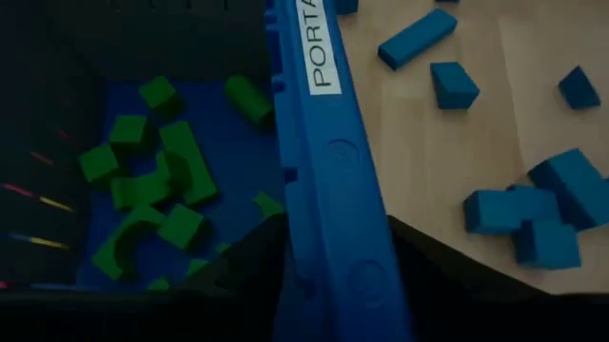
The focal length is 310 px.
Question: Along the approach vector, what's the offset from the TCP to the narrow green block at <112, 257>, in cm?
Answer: Approximately 8.2 cm.

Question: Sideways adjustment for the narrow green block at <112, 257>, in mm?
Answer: 145 mm left to line up with the narrow green block at <112, 257>.

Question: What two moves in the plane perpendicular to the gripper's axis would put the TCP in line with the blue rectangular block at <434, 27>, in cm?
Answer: The sideways and vertical offset from the gripper's axis to the blue rectangular block at <434, 27> is 11.9 cm right and 9.0 cm up.

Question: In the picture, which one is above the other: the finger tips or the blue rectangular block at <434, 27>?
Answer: The blue rectangular block at <434, 27> appears above the finger tips in the picture.

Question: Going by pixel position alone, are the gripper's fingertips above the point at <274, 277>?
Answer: Yes.

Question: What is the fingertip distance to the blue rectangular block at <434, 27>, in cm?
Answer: It's 28.9 cm.

